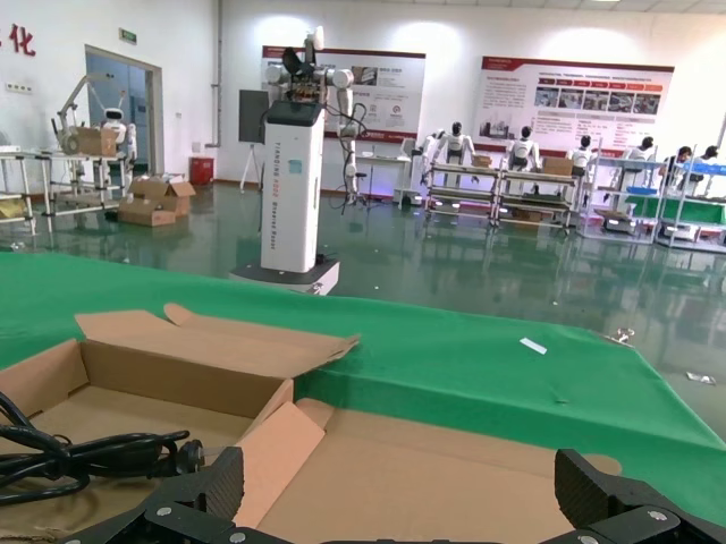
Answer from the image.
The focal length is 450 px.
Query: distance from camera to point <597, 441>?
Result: Approximately 46.2 centimeters.
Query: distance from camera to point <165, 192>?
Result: Approximately 475.7 centimeters.
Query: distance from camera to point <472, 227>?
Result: Approximately 571.8 centimeters.
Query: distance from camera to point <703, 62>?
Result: Approximately 557.0 centimeters.
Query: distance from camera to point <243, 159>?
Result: Approximately 682.8 centimeters.
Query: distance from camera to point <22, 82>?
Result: Approximately 447.0 centimeters.
